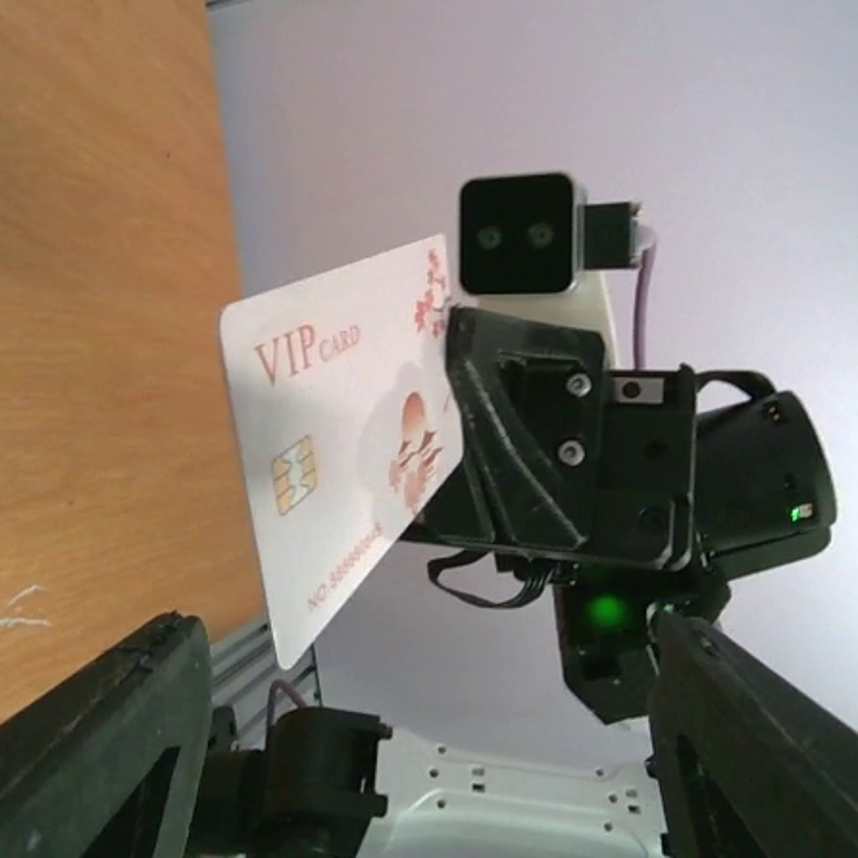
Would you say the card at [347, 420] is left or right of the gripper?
left
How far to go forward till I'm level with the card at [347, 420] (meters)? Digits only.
0.037
